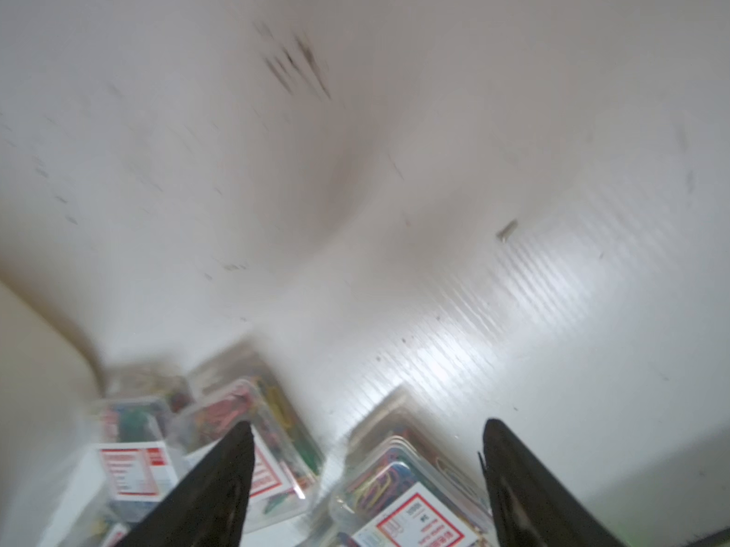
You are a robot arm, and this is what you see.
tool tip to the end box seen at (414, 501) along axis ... 3 cm
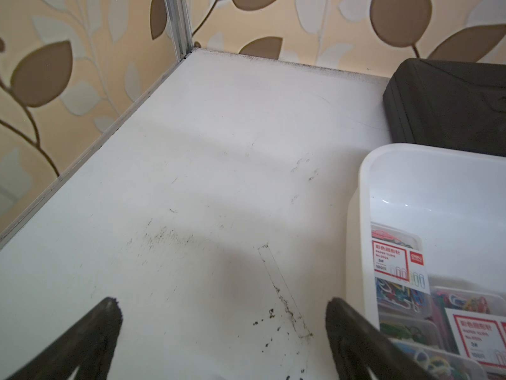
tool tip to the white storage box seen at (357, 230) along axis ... 7 cm
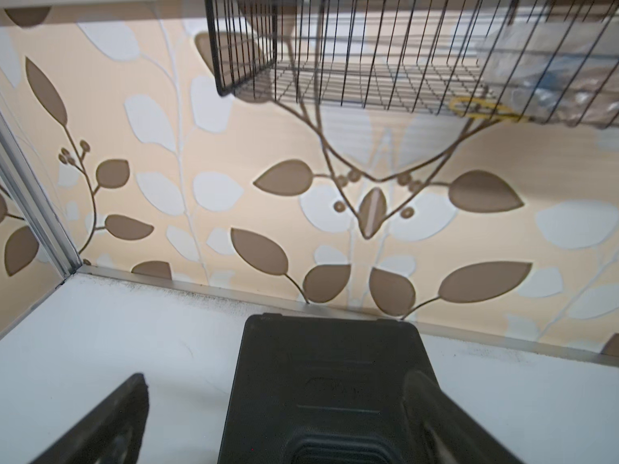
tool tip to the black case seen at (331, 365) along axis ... 16 cm
